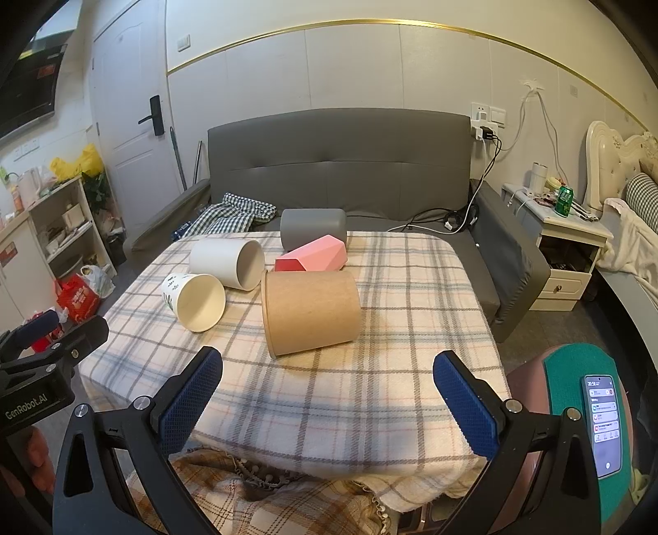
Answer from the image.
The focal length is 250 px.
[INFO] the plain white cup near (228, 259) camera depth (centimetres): 31
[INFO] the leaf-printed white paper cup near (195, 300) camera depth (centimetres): 28
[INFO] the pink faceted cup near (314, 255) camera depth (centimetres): 30
